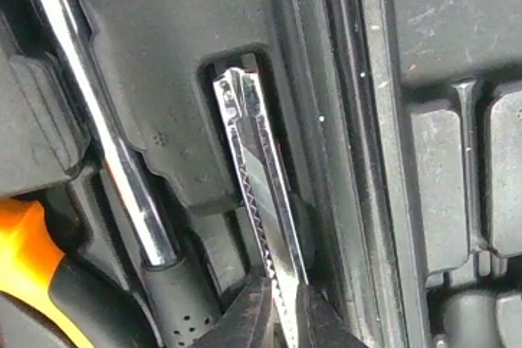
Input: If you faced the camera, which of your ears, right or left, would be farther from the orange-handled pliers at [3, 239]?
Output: left
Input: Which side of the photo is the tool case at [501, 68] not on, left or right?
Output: left
